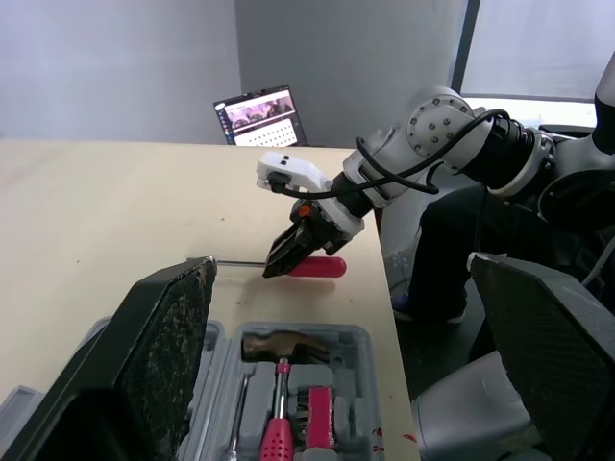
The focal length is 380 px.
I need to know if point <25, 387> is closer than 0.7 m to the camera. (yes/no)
Yes.
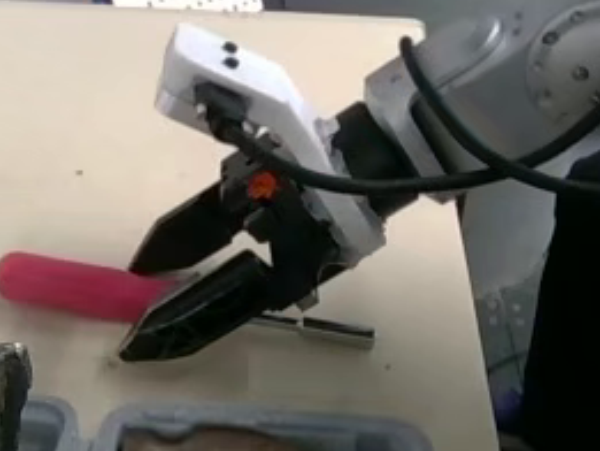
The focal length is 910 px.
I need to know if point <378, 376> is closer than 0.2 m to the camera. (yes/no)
No.
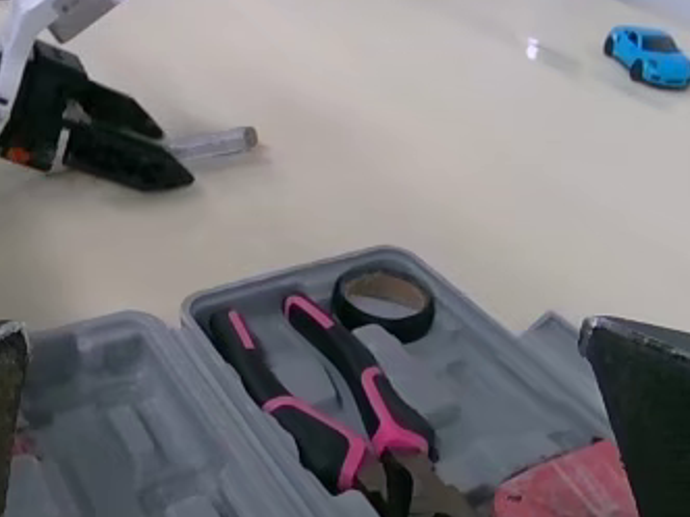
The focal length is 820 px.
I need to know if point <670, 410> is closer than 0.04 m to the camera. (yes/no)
No.
